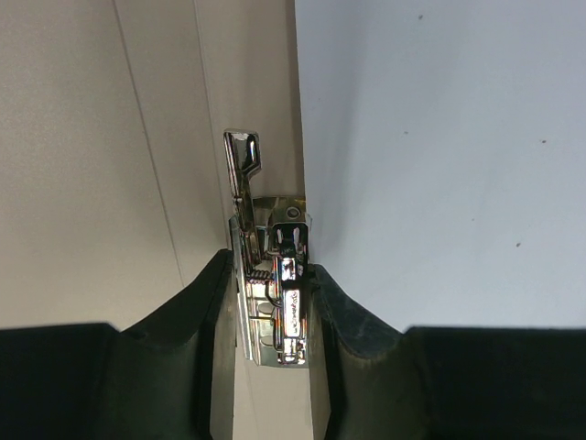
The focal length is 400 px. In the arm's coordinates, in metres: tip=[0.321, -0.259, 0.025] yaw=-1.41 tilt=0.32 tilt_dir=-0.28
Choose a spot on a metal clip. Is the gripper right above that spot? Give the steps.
Metal clip: at (276, 285)
Spot straight below the gripper: (276, 268)
Gap right in the image ≈ 0.001 m
Gap up in the image ≈ -0.009 m
Image right, in the arm's axes = (cos(yaw), sin(yaw)) = (cos(-1.41), sin(-1.41)) = (0.160, -0.987)
Image up, in the arm's axes = (-sin(yaw), cos(yaw)) = (0.987, 0.160)
Move = gap right × image right + gap up × image up = 0.001 × (0.160, -0.987) + (-0.009) × (0.987, 0.160) = (-0.009, -0.002) m
Target = tip + move = (0.321, -0.259) + (-0.009, -0.002) = (0.312, -0.261) m
Distance to move = √((-0.009)² + (-0.002)²) = 0.009 m
Lined up (within 0.02 m)? 0.009 < 0.02, so yes
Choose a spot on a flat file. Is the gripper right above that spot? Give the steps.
Flat file: at (52, 174)
Spot straight below the gripper: (276, 268)
Gap right in the image ≈ -0.072 m
Gap up in the image ≈ 0.039 m
Image right, in the arm's axes = (cos(yaw), sin(yaw)) = (cos(-1.41), sin(-1.41)) = (0.160, -0.987)
Image up, in the arm's axes = (-sin(yaw), cos(yaw)) = (0.987, 0.160)
Move = gap right × image right + gap up × image up = -0.072 × (0.160, -0.987) + 0.039 × (0.987, 0.160) = (0.027, 0.077) m
Target = tip + move = (0.321, -0.259) + (0.027, 0.077) = (0.348, -0.182) m
Distance to move = √(0.027² + 0.077²) = 0.082 m
Lined up (within 0.02 m)? 0.082 ≥ 0.02, so no
